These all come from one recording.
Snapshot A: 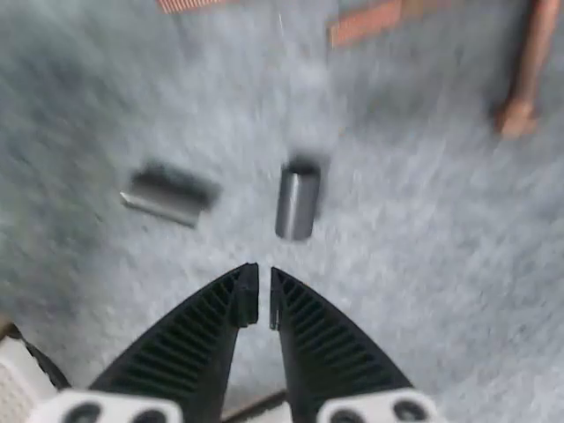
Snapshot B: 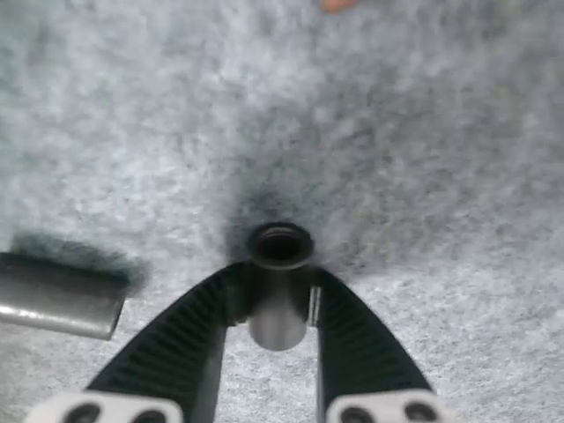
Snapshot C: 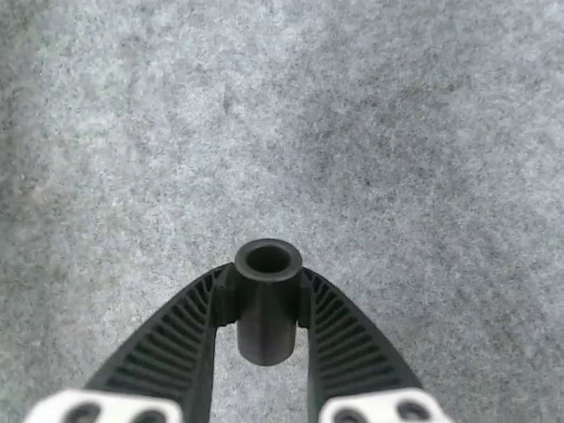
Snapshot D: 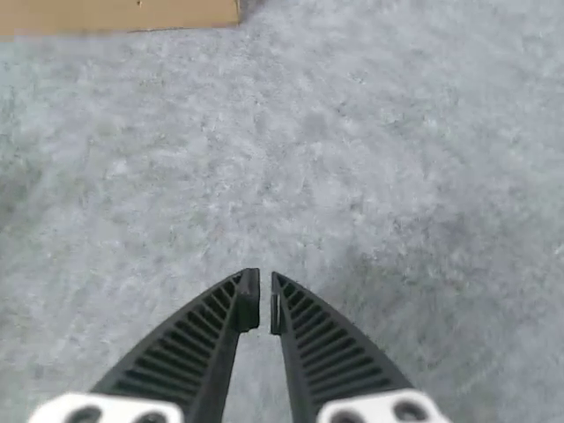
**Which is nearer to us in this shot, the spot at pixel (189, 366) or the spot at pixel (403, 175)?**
the spot at pixel (189, 366)

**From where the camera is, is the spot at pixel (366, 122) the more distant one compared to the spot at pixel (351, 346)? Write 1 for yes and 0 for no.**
1

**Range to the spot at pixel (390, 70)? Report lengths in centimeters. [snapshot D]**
28.6cm

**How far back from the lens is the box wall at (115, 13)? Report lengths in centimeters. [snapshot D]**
28.1cm

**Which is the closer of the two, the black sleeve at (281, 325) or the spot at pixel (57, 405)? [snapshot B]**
the spot at pixel (57, 405)

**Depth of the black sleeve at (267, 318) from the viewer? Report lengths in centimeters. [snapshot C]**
11.9cm

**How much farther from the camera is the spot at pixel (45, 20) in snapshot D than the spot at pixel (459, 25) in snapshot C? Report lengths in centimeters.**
9.8cm

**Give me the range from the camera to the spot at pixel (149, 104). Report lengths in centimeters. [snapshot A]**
16.9cm

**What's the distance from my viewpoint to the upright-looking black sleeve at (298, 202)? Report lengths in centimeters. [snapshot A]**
17.5cm

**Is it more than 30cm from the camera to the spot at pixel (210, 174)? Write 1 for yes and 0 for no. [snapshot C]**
0

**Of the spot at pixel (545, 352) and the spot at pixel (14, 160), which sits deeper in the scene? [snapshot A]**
the spot at pixel (545, 352)

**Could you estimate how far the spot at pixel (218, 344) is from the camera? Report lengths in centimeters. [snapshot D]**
9.7cm

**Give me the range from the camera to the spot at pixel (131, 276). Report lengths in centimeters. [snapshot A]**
21.4cm

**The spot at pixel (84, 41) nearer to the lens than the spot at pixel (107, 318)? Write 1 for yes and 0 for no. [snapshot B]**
1

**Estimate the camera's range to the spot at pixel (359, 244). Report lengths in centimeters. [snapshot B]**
11.4cm

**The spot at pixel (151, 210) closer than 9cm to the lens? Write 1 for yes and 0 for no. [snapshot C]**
0

